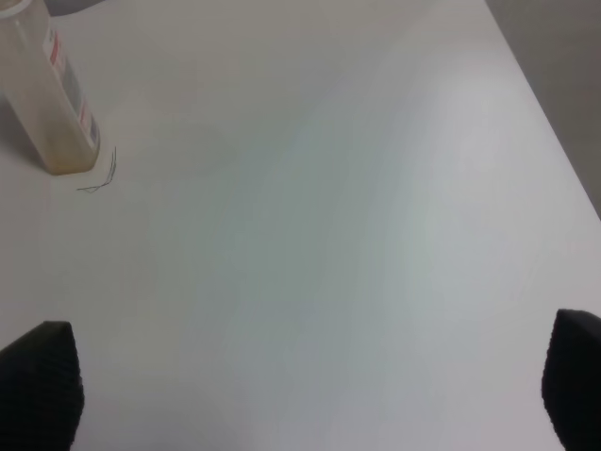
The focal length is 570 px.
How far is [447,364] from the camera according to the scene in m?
0.36

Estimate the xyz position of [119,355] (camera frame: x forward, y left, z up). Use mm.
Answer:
(367, 116, -83)

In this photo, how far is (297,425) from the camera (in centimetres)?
33.6

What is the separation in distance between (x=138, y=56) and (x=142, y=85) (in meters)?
0.05

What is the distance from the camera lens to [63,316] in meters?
0.39

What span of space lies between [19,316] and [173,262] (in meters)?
0.11

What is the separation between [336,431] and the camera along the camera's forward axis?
33.3 centimetres

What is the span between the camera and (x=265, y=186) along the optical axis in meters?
0.46

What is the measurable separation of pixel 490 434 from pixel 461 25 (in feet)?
1.36

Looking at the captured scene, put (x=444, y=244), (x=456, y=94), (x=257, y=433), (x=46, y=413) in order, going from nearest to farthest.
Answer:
(x=46, y=413), (x=257, y=433), (x=444, y=244), (x=456, y=94)

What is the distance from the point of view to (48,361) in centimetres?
10.3

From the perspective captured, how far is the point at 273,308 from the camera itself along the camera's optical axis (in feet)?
1.27

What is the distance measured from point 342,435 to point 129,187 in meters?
0.26

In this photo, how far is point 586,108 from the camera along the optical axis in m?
0.67

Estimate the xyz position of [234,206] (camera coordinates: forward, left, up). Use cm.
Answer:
(44.3, 5.2, 1.5)

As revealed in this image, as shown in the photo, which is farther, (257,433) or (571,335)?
(257,433)

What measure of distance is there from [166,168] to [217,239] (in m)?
0.09

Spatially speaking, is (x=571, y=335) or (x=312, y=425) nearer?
(x=571, y=335)

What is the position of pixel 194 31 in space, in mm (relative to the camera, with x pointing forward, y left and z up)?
(589, 109, 199)

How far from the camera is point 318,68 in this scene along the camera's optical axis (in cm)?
54.8

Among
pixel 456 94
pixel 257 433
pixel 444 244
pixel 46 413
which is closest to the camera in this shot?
pixel 46 413

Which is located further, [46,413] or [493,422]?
[493,422]

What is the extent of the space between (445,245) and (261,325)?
146 millimetres
